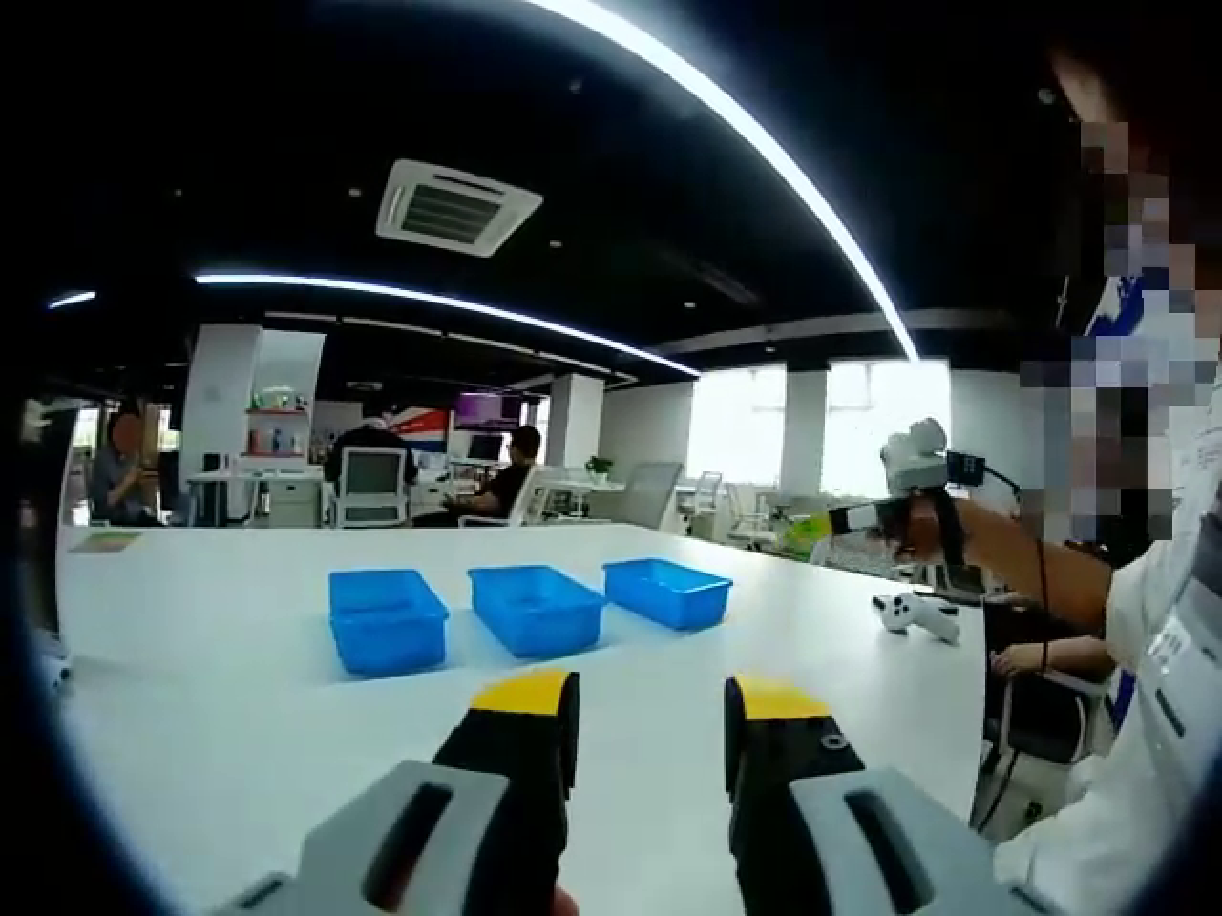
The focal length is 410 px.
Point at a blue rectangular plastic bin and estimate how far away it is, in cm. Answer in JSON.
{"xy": [669, 592], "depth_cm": 52.2}
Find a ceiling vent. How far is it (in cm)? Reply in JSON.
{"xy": [434, 205], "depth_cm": 169.8}
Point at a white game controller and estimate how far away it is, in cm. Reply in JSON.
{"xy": [909, 609], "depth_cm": 48.7}
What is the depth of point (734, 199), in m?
2.02
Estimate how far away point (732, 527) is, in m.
4.42
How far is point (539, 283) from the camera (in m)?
3.25
